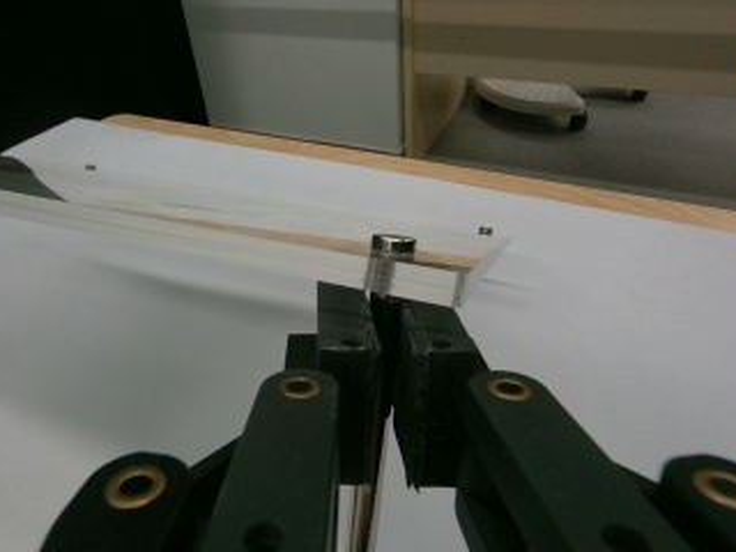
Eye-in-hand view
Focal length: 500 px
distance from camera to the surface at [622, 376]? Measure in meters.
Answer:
0.261 meters
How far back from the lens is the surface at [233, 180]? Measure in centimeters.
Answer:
43.1 centimeters
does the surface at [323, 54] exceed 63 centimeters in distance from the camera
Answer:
yes
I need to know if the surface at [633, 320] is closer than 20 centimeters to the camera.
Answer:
no
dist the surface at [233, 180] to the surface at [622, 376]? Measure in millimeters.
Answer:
328 millimeters
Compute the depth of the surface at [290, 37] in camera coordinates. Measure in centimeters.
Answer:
129.5 centimeters
